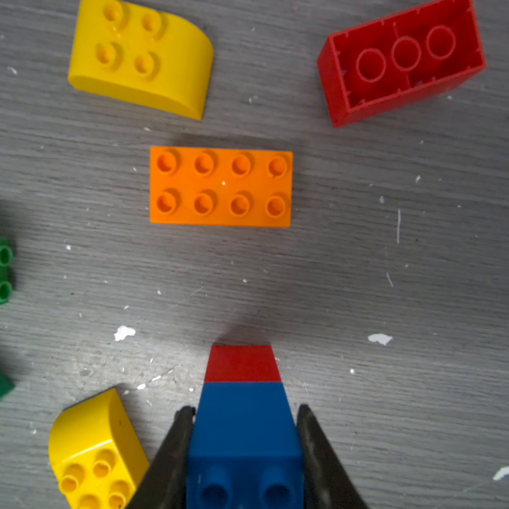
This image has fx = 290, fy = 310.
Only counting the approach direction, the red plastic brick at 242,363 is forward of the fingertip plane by 2.9 cm.
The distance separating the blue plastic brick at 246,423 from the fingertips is 1.1 cm.
